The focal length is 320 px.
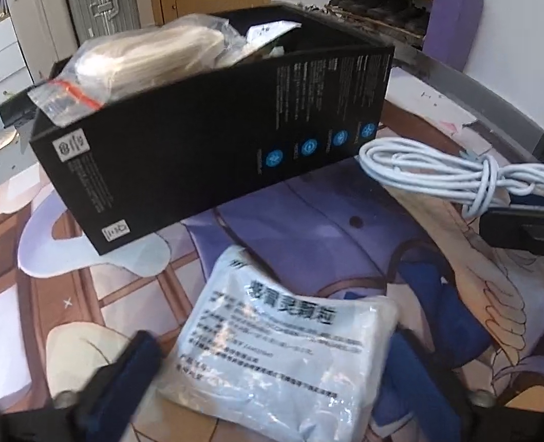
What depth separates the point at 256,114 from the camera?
0.449 feet

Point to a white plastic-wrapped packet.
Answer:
[277, 367]

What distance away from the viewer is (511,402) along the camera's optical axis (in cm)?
9.3

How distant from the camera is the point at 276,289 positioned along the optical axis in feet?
0.385

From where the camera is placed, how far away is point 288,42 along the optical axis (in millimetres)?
218

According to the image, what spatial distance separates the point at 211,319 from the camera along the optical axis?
11.5 centimetres

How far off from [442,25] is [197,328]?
56.92 inches

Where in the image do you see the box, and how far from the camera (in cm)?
[216, 146], 13.8 cm

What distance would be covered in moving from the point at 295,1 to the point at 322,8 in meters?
0.322

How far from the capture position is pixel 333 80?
14.3cm

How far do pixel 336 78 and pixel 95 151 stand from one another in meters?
0.115

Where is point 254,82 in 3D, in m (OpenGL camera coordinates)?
(-0.007, 0.059, -0.125)

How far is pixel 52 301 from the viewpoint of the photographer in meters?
0.128

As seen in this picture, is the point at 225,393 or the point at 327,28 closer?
the point at 225,393

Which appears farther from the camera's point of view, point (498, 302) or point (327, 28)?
point (327, 28)

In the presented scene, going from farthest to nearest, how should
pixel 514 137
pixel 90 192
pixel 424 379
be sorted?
pixel 514 137 → pixel 90 192 → pixel 424 379

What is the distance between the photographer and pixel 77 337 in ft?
0.383

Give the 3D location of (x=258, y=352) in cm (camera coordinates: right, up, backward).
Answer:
(-0.5, -4.7, -10.5)

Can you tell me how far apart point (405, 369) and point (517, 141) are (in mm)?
271
